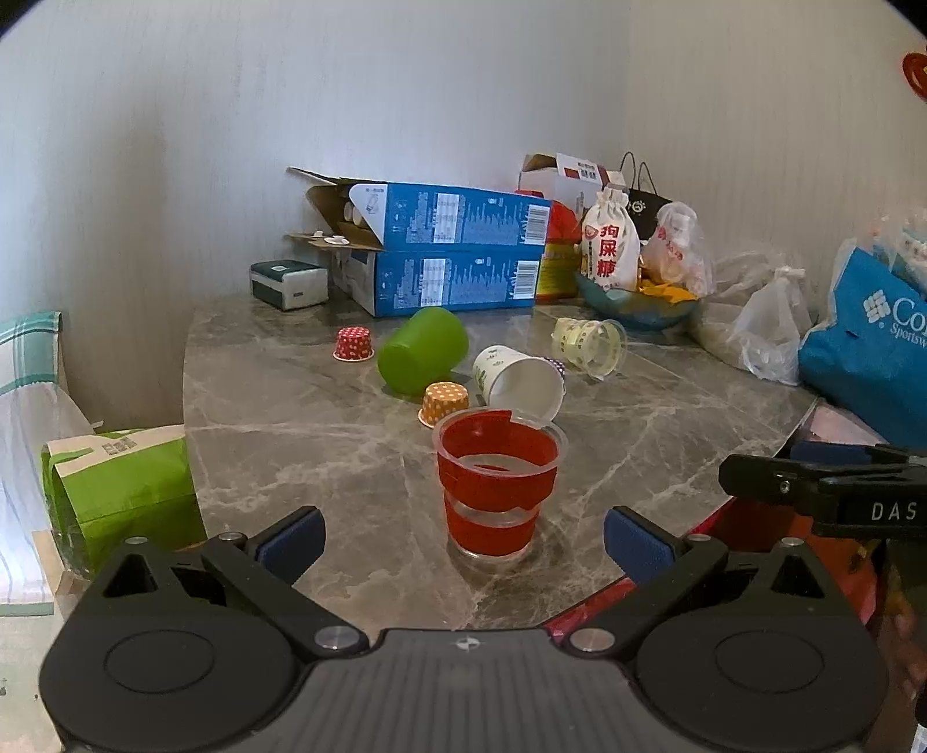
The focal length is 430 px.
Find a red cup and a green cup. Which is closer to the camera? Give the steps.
Red cup: pixel (352, 346), depth ≈ 49.4 cm
Green cup: pixel (423, 351), depth ≈ 41.5 cm
Depths: 41.5 < 49.4
Closer: green cup
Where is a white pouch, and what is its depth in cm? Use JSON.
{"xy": [609, 244], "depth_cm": 67.3}
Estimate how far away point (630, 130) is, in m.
1.027
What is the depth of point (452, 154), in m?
0.830
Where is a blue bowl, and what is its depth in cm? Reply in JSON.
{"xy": [635, 309], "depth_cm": 67.8}
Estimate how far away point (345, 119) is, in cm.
67.3
